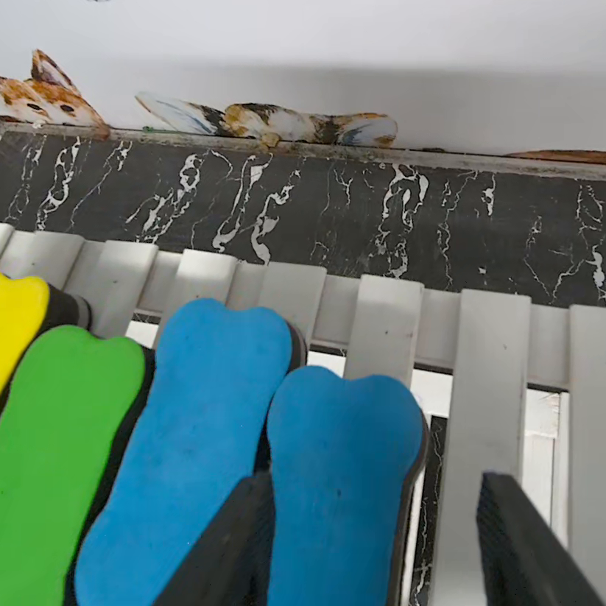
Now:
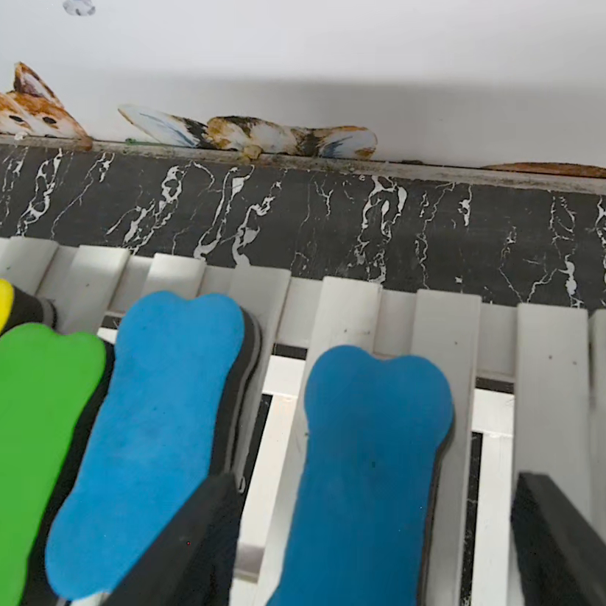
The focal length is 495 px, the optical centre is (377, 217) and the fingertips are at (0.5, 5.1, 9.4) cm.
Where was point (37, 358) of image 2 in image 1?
[74, 363]
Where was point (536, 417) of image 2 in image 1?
[594, 427]
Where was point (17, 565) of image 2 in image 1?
[53, 583]
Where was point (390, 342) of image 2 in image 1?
[433, 345]
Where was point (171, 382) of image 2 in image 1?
[212, 401]
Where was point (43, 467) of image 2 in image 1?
[81, 479]
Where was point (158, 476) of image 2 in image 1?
[193, 503]
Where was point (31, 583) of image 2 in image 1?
[67, 603]
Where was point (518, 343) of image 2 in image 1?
[572, 348]
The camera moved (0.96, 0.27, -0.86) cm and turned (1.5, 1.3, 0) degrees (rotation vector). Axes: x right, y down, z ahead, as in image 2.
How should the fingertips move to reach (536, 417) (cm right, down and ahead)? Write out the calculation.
Match in image 1: (594, 427)
Lens distortion: small
With the camera's turn undone = (594, 427) rotated by (-1.5, -1.3, 0) degrees = (583, 440)
Shift in x = 583 - 536 = 47 px
Pixels from centre = 583 - 377 = 206 px
Depth = (focal length * move right - pixels from centre * move ahead) / shift = (495 * 0.96 - 206 * (-0.86)) / 47 = (475.2 - (-177.16)) / 47 = 652.36 / 47 = 13.9 cm
Right of the camera ≈ 4.5 cm
Down from the camera ≈ 5.2 cm
Offset = (right, down, depth) - fingertips = (4.5, 5.2, 13.9) - (0.5, 5.1, 9.4) = (4.0, 0.1, 4.5) cm
Between the fingers? no
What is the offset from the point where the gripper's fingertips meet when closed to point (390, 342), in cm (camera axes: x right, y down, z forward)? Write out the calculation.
Match in image 1: (433, 345)
Lens distortion: small
With the camera's turn undone = (433, 345) rotated by (-1.5, -1.3, 0) degrees = (422, 359)
Shift in x = 422 - 390 = 32 px
Pixels from centre = 422 - 377 = 45 px
Depth = (focal length * move right - pixels from centre * move ahead) / shift = (495 * 0.96 - 45 * (-0.86)) / 32 = (475.2 - (-38.7)) / 32 = 513.9 / 32 = 16.1 cm
Right of the camera ≈ 0.4 cm
Down from the camera ≈ 3.8 cm
Offset = (right, down, depth) - fingertips = (0.4, 3.8, 16.1) - (0.5, 5.1, 9.4) = (-0.1, -1.3, 6.7) cm
Between the fingers? no
